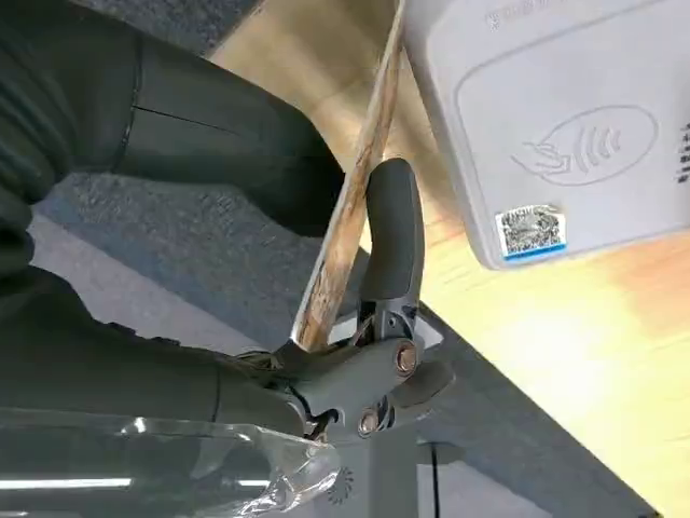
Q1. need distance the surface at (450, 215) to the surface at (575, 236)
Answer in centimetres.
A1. 5.8

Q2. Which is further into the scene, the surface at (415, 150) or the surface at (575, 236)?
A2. surface at (415, 150)

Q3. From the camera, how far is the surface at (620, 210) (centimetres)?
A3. 14.7

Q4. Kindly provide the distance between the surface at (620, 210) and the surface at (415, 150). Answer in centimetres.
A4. 7.5

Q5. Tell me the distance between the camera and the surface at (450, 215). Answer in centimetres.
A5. 20.3

